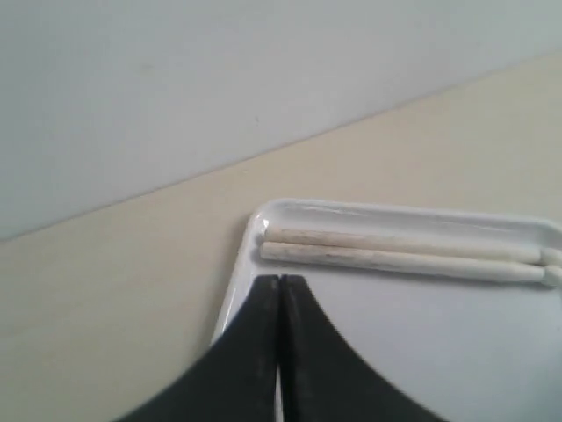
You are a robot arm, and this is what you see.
From where the camera is, is the spot at pixel x=458, y=177 the more distant one compared to the spot at pixel x=516, y=86? Answer in JSON.
=> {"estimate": false}
Is the spot at pixel x=93, y=313 less than 52 centimetres out from the lens? Answer in JSON.
=> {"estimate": true}
Which one is more distant from the lens: the spot at pixel x=204, y=302 or the spot at pixel x=292, y=285? Answer in JSON.
=> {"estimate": "spot at pixel x=204, y=302"}
What's the distance from my viewpoint to the spot at pixel x=61, y=327? Measure in centimeters. Answer in JSON.
=> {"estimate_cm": 33.0}
What distance is the spot at pixel x=552, y=266 from the camera at? Measure in centimeters. Answer in JSON.
=> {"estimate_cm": 31.9}
